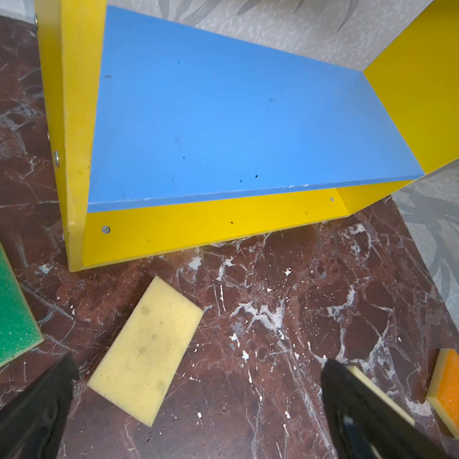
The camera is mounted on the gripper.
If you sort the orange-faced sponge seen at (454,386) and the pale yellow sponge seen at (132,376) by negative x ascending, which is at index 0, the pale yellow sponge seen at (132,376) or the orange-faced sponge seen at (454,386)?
the orange-faced sponge
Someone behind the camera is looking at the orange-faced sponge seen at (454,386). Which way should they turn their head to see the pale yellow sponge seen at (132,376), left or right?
left
